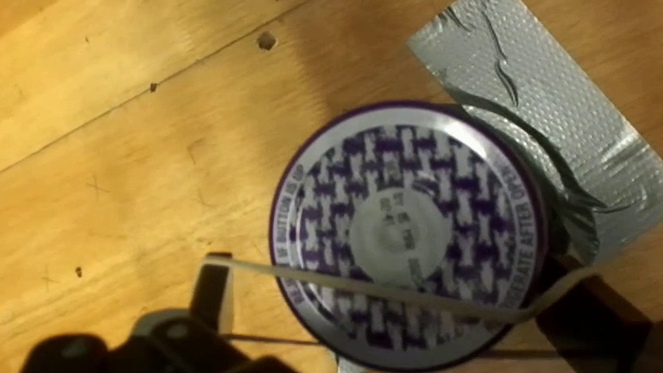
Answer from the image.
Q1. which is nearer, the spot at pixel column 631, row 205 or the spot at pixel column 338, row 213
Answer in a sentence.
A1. The spot at pixel column 338, row 213 is closer.

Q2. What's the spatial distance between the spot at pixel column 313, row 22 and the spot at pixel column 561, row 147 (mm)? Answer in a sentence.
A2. They're about 127 millimetres apart.

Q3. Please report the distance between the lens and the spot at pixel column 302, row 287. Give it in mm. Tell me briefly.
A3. Estimated at 153 millimetres.

